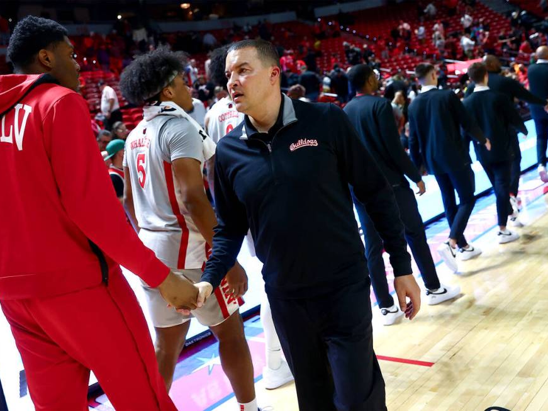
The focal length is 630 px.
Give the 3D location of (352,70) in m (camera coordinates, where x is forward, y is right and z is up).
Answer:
(4.36, 0.54, 0.94)

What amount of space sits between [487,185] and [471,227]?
6.17 ft

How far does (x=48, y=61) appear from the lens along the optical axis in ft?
6.85

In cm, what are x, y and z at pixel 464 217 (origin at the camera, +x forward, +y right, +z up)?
(538, 162, -10)

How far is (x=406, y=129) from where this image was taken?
9.77 meters

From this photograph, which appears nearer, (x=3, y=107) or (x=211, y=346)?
(x=3, y=107)

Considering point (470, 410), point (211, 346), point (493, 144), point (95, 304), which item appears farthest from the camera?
point (493, 144)

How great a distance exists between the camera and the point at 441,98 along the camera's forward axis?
4.99 meters

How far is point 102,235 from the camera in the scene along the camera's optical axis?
1.88m

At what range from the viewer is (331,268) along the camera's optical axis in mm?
2113

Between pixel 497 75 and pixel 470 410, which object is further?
pixel 497 75

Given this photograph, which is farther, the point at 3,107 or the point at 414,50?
the point at 414,50

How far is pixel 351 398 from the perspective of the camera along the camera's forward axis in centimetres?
211

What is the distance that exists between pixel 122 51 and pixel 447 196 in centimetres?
1519

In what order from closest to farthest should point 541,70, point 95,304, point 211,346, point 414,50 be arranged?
point 95,304 < point 211,346 < point 541,70 < point 414,50

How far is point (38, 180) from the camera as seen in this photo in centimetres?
188

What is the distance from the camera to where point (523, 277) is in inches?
195

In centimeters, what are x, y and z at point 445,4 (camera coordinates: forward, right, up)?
(2760, 751, 880)

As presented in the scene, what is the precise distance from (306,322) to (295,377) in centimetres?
24

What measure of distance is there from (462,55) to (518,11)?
6738 millimetres

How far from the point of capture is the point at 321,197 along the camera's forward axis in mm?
2116

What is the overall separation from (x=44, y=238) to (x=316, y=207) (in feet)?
2.86

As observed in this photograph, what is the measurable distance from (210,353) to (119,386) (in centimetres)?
231
